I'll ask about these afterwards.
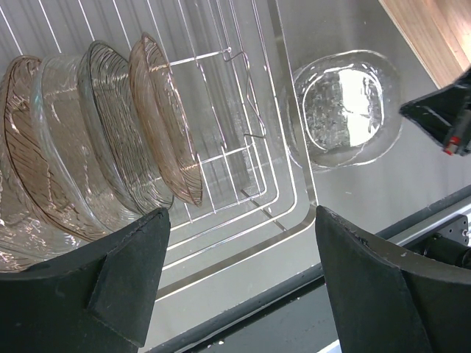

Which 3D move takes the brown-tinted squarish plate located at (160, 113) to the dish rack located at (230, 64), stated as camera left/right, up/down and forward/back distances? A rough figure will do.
40 millimetres to the right, 93 millimetres up, 154 millimetres forward.
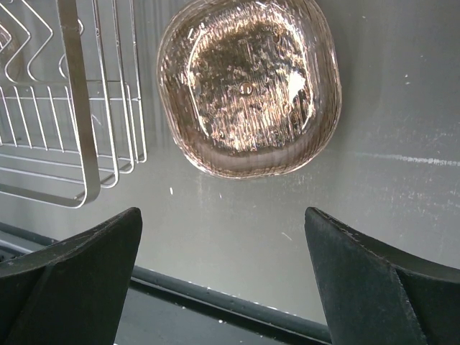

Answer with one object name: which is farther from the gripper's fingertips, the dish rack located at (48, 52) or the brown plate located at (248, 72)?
The dish rack.
